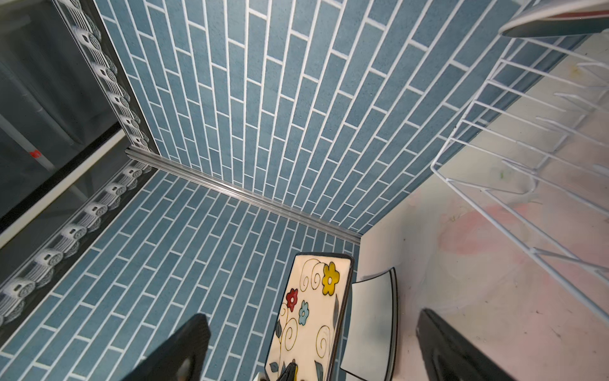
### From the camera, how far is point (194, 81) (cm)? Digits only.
54.4

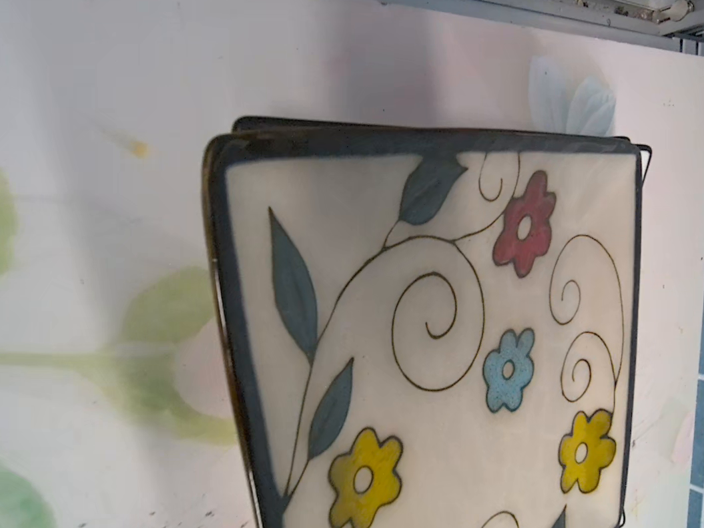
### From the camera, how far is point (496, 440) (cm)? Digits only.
18.9

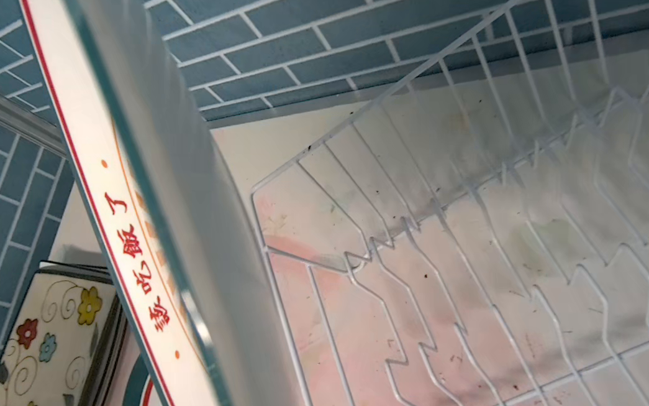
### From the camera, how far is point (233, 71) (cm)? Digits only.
52.5

